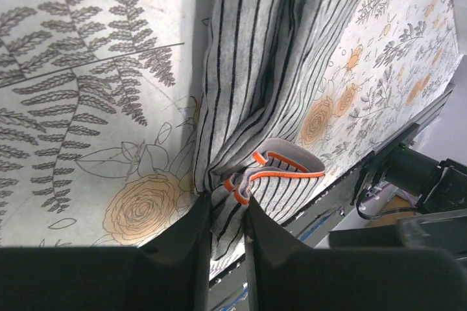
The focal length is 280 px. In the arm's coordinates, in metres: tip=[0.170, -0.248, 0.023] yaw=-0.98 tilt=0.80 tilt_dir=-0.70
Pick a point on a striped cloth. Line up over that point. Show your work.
Striped cloth: pixel (274, 37)
Spot straight below the gripper: (209, 179)
Gap right in the picture ≈ 0.031 m
Gap up in the picture ≈ 0.073 m
Picture right, in the arm's axes = (cos(yaw), sin(yaw)) = (cos(-0.98), sin(-0.98)) = (0.557, -0.830)
Picture up, in the arm's axes = (-sin(yaw), cos(yaw)) = (0.830, 0.557)
Move = gap right × picture right + gap up × picture up = 0.031 × (0.557, -0.830) + 0.073 × (0.830, 0.557) = (0.078, 0.015) m
Target = tip + move = (0.170, -0.248) + (0.078, 0.015) = (0.248, -0.233) m
Length of the move = √(0.078² + 0.015²) = 0.079 m
Lined up before the move (within 0.02 m)? 0.079 ≥ 0.02, so no
